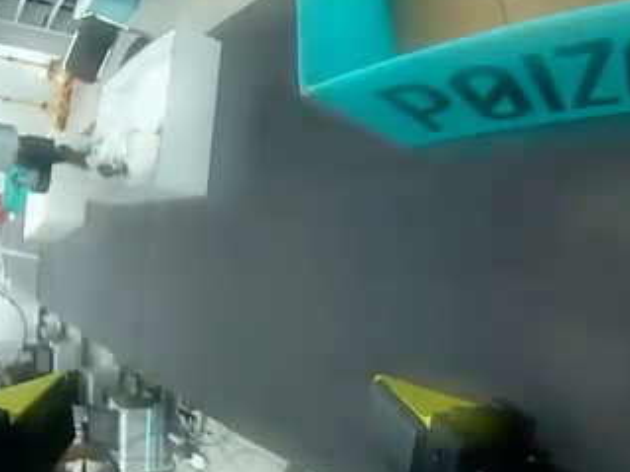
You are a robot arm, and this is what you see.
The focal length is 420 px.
Query: Which is the far one, the point at x=204, y=461 or the point at x=346, y=141? Reply in plain English.
Result: The point at x=204, y=461, by depth.
Query: Which is the far one, the teal box at pixel x=553, y=81 or the point at x=14, y=74? Reply in plain English.
Result: The point at x=14, y=74, by depth.
Query: Which is the far one, the point at x=553, y=277 or the point at x=36, y=271? Reply in plain English.
Result: The point at x=36, y=271, by depth.
Query: Which is the far one, the point at x=168, y=427 or the point at x=279, y=263? Reply in plain English.
Result: The point at x=168, y=427, by depth.
Query: Distance between the point at x=553, y=277 and the point at x=168, y=427 please
I need it in mm. Reply in plain English.
Result: It's about 2261 mm.
Query: Distance from the point at x=346, y=141 to the teal box at pixel x=553, y=81? I need it in mm. Reply in plain English.
Result: About 274 mm apart.
